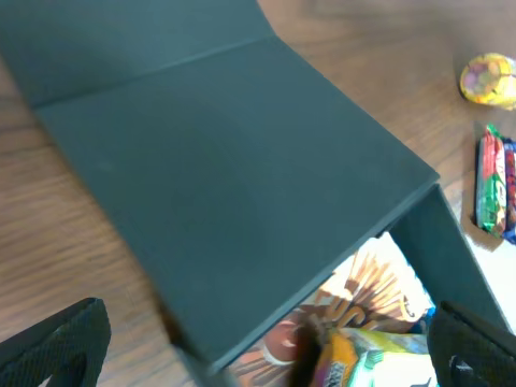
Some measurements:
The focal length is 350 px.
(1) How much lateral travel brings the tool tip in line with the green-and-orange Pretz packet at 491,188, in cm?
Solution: About 25.9 cm to the right, I think.
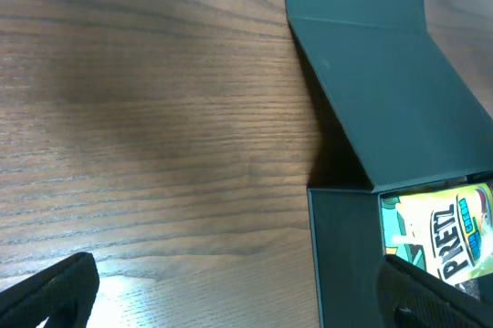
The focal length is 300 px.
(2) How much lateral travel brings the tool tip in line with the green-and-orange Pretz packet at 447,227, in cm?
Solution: About 16.8 cm to the right, I think.
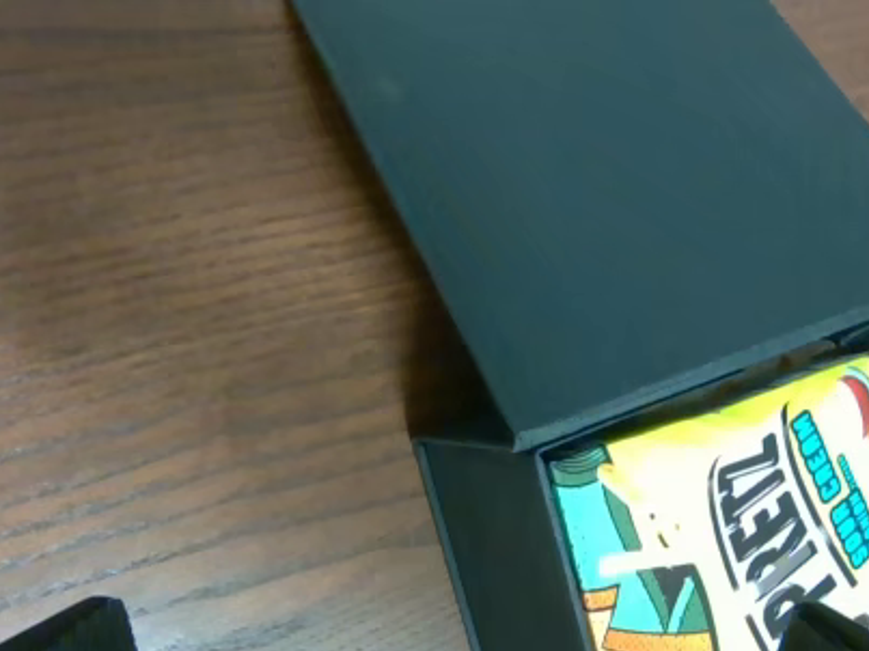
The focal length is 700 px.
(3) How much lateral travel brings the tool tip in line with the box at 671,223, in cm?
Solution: About 6.9 cm to the right, I think.
